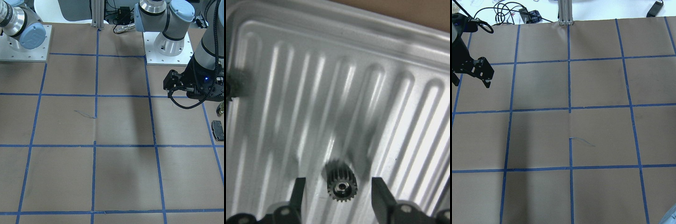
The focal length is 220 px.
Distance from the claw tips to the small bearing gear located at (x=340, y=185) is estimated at 0.5 centimetres.
